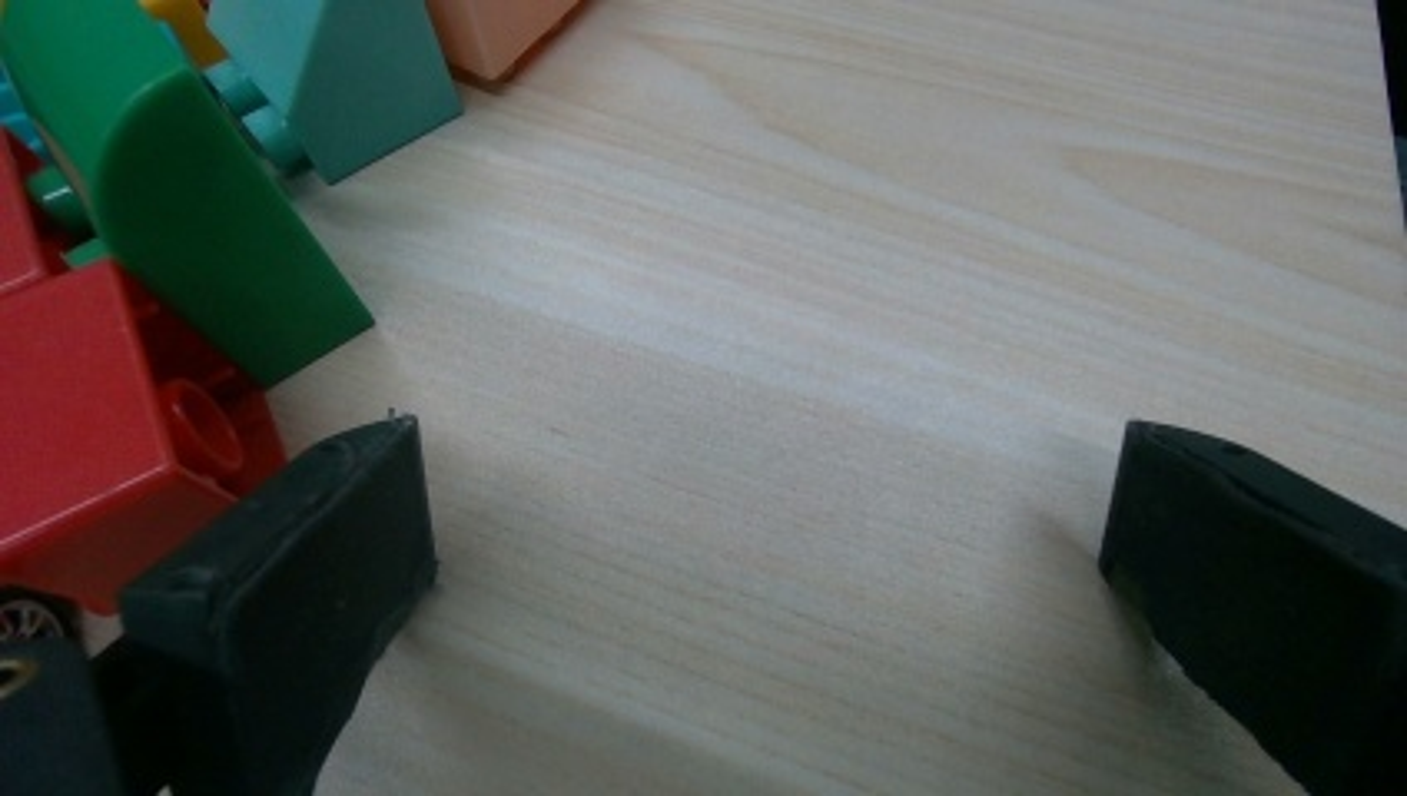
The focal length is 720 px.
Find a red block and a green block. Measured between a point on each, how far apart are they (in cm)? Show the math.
Red block: pixel (137, 436), depth ≈ 7.2 cm
Green block: pixel (197, 223), depth ≈ 8.5 cm
Gap across the image ≈ 2.5 cm
Depth gap = 8.5 - 7.2 = 1.3 cm
Distance = √(gap across the image² + depth gap²) = √(2.5² + 1.3²) = 2.8 cm
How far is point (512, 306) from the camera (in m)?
0.118
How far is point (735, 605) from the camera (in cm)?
9.5
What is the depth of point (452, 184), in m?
0.130
